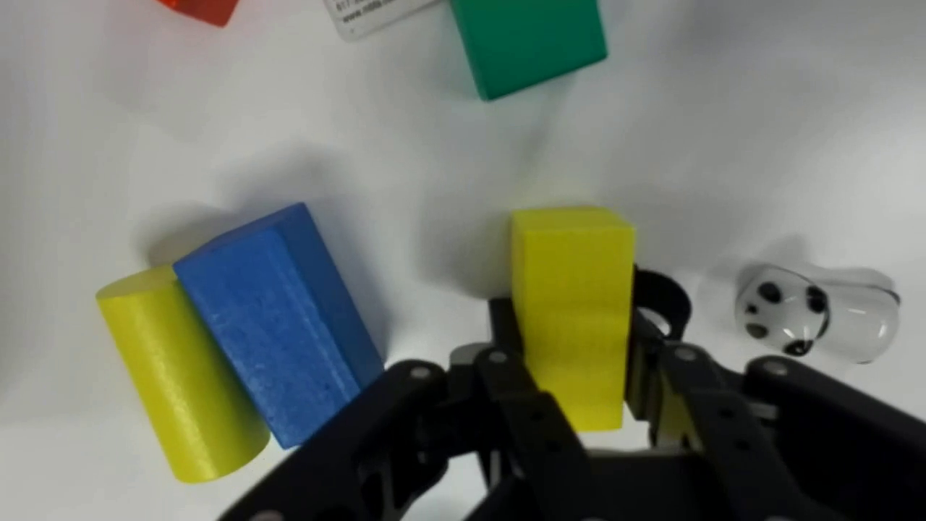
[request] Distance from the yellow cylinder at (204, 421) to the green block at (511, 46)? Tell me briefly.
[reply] ~12.6 cm
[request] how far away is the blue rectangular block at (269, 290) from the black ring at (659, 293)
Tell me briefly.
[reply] About 11.5 cm.
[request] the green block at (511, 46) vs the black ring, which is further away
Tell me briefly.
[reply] The black ring is further away.
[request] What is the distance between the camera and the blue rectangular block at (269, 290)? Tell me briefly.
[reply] That's 13.3 cm.
